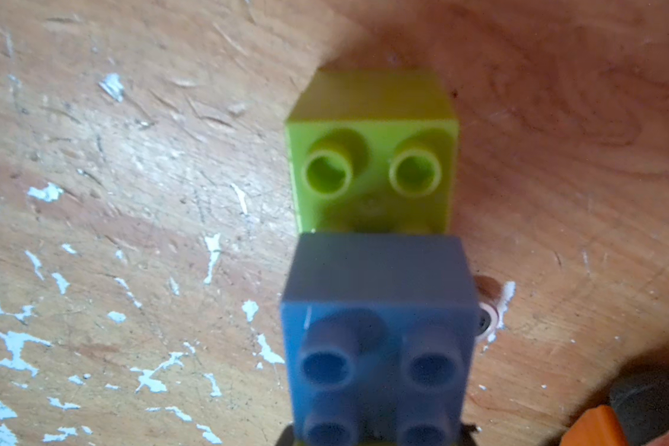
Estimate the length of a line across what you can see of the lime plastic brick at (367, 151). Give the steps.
Actual size: about 3.1 cm
Endpoints: (289, 151), (456, 151)
Apparent size = 456 - 289 = 167 px
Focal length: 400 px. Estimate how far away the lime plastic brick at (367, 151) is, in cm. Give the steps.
Distance from the camera = focal length * actual size / apparent size = 400 * 3.1 / 167 = 7.4 cm
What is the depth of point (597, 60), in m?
0.102
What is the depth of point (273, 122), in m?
0.112
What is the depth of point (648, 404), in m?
0.140
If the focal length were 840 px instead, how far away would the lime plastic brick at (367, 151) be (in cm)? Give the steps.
Distance from the camera = focal length * actual size / apparent size = 840 * 3.1 / 167 = 15.6 cm
